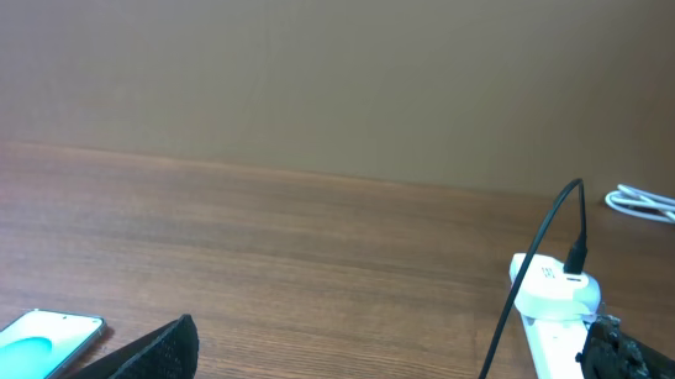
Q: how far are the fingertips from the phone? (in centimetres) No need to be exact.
34
